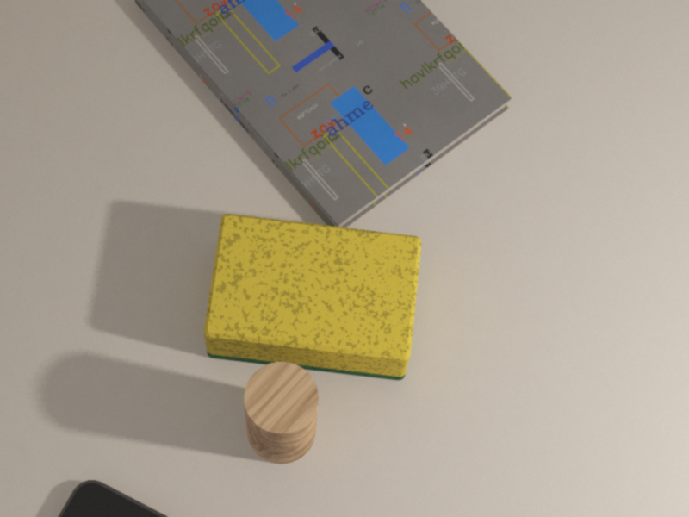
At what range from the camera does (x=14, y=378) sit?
0.78 meters

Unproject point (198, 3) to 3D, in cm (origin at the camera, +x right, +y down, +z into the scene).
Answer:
(-8.5, -14.9, 85.2)

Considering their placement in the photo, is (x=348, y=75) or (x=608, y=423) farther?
(x=348, y=75)

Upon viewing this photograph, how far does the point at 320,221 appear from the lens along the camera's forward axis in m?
0.82

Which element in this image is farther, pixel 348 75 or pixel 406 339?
pixel 348 75

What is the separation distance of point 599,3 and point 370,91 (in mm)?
157

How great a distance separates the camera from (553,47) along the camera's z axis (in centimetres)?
86.6

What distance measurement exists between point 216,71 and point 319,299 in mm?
161

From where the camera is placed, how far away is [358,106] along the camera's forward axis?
0.83m

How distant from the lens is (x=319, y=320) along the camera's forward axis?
2.482ft

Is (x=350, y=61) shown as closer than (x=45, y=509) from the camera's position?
No

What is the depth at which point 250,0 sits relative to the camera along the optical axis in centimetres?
85.5

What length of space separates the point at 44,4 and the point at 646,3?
36.0cm

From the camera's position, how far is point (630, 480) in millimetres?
772

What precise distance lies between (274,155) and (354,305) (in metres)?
0.11

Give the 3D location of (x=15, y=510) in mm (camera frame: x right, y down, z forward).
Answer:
(-170, 130, 753)

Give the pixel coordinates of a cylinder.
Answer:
(281, 412)

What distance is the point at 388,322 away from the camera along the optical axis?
2.485 ft
